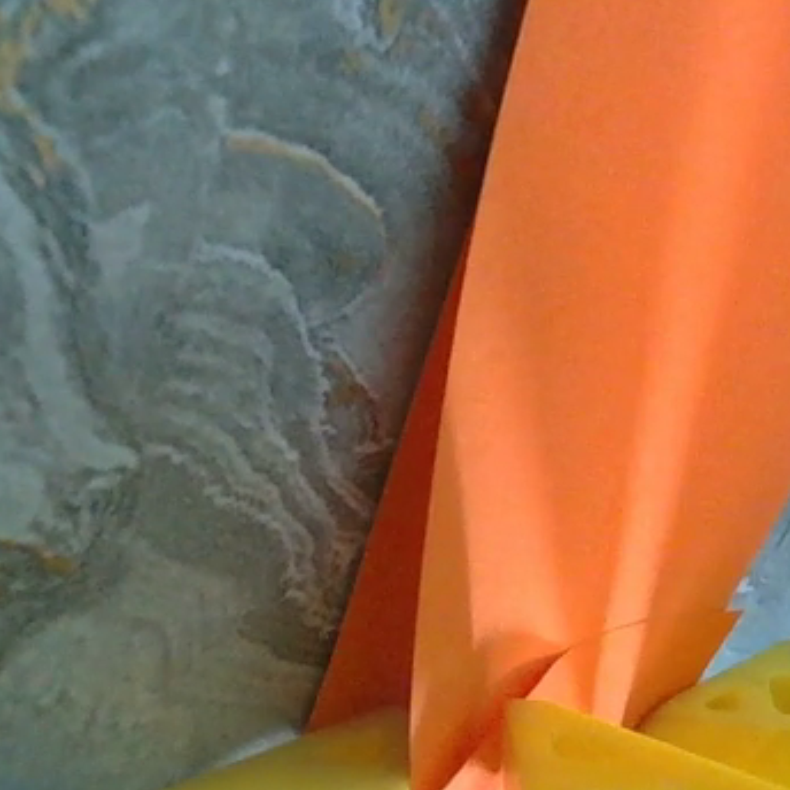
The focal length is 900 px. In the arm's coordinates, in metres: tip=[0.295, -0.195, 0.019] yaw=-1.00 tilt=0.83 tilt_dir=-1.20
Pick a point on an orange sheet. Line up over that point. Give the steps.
Orange sheet: pixel (772, 56)
Going straight down, the gripper lands at: (457, 747)
Gap right in the picture ≈ 0.047 m
Gap up in the picture ≈ 0.060 m
Picture right, in the arm's axes = (cos(yaw), sin(yaw)) = (cos(-1.00), sin(-1.00)) = (0.540, -0.841)
Picture up, in the arm's axes = (-sin(yaw), cos(yaw)) = (0.841, 0.540)
Move = gap right × picture right + gap up × picture up = 0.047 × (0.540, -0.841) + 0.060 × (0.841, 0.540) = (0.076, -0.007) m
Goal = tip + move = (0.295, -0.195) + (0.076, -0.007) = (0.371, -0.202) m
Distance to move = √(0.076² + (-0.007)²) = 0.076 m
Lined up before the move (within 0.02 m)? 0.076 ≥ 0.02, so no
